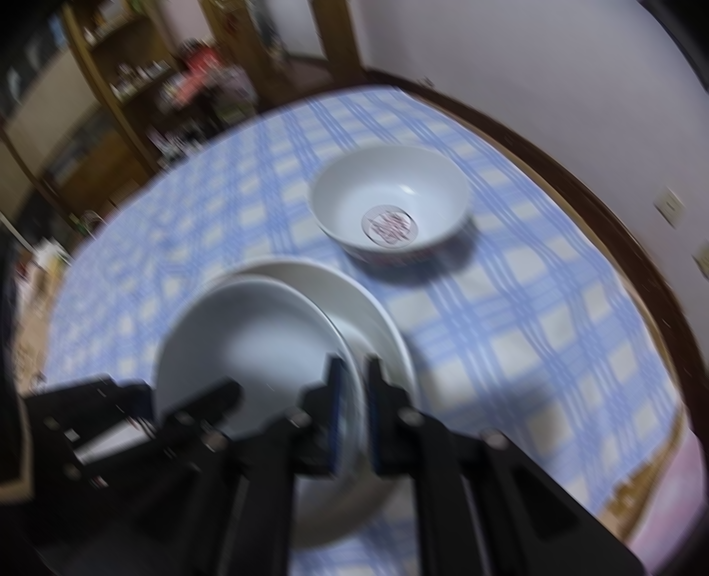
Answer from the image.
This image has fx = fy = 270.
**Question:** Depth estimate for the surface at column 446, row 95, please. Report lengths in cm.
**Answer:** That's 109cm.

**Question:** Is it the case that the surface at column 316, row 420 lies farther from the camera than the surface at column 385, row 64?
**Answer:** No

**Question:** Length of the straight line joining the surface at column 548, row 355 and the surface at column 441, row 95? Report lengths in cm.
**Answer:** Roughly 150cm in a straight line.

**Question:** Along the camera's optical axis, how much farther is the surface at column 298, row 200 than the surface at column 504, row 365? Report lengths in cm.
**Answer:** by 11cm

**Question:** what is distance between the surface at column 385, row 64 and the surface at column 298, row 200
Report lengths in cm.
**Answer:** 187cm or so.

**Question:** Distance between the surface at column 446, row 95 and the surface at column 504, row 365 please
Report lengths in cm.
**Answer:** Approximately 149cm.

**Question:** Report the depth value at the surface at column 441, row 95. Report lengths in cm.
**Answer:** Roughly 111cm.

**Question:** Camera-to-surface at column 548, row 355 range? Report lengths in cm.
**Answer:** Its depth is about 15cm.

